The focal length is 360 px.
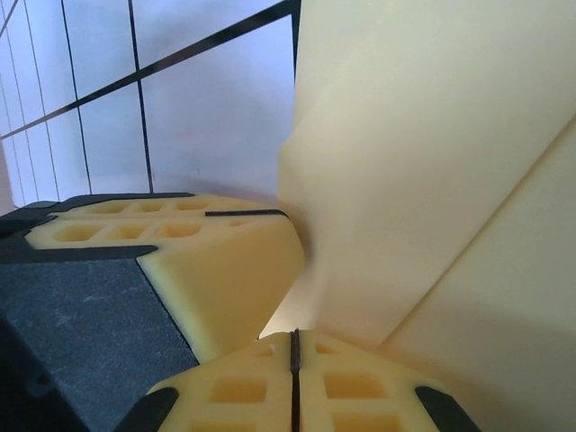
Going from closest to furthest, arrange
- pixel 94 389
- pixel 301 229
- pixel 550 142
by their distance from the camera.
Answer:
pixel 550 142 < pixel 94 389 < pixel 301 229

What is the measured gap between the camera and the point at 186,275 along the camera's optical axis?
0.240 feet

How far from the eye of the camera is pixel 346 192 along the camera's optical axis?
88 mm

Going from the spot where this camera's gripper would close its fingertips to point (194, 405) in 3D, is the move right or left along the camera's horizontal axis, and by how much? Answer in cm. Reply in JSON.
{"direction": "left", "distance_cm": 1.8}

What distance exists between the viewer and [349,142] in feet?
0.278

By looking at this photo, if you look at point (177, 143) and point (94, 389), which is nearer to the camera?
point (94, 389)

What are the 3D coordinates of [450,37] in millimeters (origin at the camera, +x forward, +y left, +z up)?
(65, -30, 34)

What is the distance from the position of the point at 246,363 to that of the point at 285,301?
4.0cm

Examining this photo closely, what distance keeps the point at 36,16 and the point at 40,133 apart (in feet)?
0.337

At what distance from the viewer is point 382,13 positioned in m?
0.073

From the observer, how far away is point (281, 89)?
0.321 feet

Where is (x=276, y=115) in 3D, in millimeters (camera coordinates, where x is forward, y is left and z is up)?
(101, 3, 29)

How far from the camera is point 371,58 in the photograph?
77mm

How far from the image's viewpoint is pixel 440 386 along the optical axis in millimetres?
64

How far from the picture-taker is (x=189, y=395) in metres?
0.062

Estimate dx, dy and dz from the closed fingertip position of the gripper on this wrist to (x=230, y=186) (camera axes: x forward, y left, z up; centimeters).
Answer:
(2.9, 2.2, 4.6)

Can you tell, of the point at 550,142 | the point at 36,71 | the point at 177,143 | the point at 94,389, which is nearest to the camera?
the point at 550,142

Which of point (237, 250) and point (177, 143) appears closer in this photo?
point (237, 250)

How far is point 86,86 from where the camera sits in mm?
212

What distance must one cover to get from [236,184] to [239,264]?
0.145ft

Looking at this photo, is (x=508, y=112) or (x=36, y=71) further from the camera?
(x=36, y=71)

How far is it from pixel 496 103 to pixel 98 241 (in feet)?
0.280

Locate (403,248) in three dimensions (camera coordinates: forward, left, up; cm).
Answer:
(7.9, -2.6, -0.6)

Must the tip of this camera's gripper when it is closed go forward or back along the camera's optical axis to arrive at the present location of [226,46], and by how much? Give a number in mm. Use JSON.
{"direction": "forward", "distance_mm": 18}

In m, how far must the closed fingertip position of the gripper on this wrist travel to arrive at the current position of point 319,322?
0.013

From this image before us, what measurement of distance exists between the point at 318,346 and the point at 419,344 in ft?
0.076
